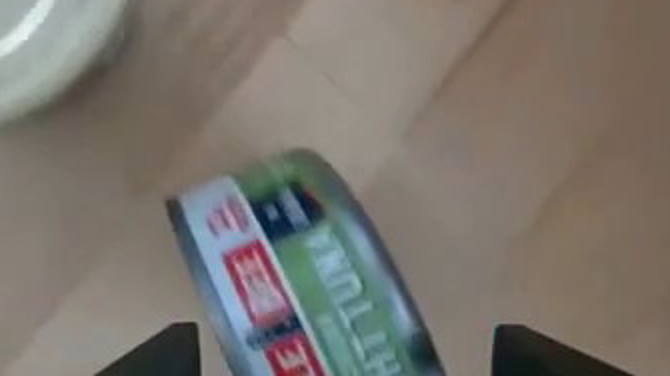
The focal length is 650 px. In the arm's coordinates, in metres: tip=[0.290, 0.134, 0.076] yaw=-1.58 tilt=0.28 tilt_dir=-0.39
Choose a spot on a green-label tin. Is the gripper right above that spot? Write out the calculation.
Green-label tin: at (325, 351)
Where the gripper would land: (349, 352)
Error right in the picture ≈ -0.004 m
Error up in the picture ≈ 0.000 m
Picture right, in the arm's axes = (cos(yaw), sin(yaw)) = (cos(-1.58), sin(-1.58)) = (-0.009, -1.000)
Picture up, in the arm's axes = (-sin(yaw), cos(yaw)) = (1.000, -0.009)
Move = error right × picture right + error up × picture up = -0.004 × (-0.009, -1.000) + 0.000 × (1.000, -0.009) = (0.000, 0.004) m
Goal = tip + move = (0.290, 0.134) + (0.000, 0.004) = (0.290, 0.138) m
Distance to move = √(0.000² + 0.004²) = 0.004 m
Lined up (within 0.02 m)? 0.004 < 0.02, so yes
